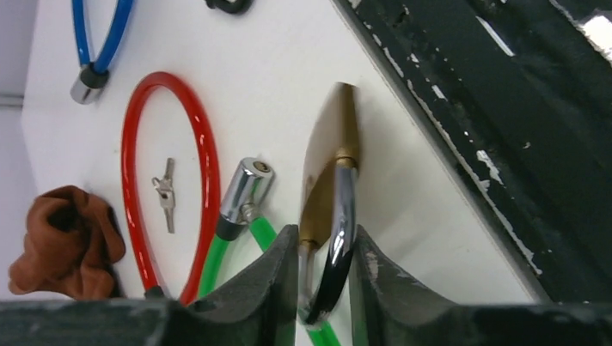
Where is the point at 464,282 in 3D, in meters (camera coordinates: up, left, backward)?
(-0.047, -0.068, -0.154)

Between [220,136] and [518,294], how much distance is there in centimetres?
21.6

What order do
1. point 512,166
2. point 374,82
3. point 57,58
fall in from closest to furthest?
point 512,166
point 374,82
point 57,58

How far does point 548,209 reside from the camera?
0.128 metres

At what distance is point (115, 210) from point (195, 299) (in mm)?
422

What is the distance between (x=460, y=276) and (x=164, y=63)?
29.4 cm

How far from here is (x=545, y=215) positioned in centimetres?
12.9

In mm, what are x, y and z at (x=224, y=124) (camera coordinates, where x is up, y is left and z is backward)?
(35, 58, -273)

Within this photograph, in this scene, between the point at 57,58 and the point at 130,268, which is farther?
the point at 57,58

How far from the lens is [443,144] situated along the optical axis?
0.516ft

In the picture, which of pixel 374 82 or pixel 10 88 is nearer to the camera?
pixel 374 82

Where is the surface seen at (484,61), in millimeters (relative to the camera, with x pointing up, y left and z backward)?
(44, -70, -142)

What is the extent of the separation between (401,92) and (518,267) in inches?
3.51

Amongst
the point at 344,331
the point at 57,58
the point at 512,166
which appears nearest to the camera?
the point at 512,166

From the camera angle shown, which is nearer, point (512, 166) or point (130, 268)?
point (512, 166)

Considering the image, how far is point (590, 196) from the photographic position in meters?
0.119

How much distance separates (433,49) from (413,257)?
0.308 feet

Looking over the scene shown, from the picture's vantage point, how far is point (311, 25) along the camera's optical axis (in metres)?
0.207

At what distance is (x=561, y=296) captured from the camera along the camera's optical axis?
0.126 m

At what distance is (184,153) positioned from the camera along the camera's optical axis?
32.0 centimetres

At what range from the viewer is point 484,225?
0.480 feet

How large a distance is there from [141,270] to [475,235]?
0.325 m

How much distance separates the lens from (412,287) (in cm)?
8.3
